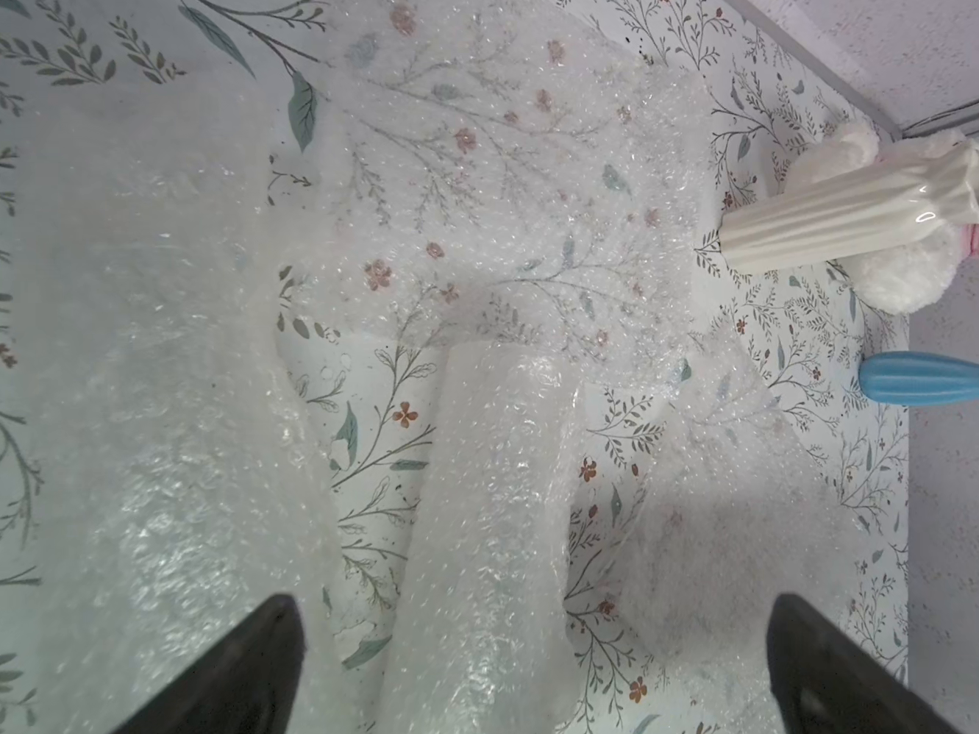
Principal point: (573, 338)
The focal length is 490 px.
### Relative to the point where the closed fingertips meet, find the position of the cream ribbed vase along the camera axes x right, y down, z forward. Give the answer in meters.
0.243, -0.140, 0.250

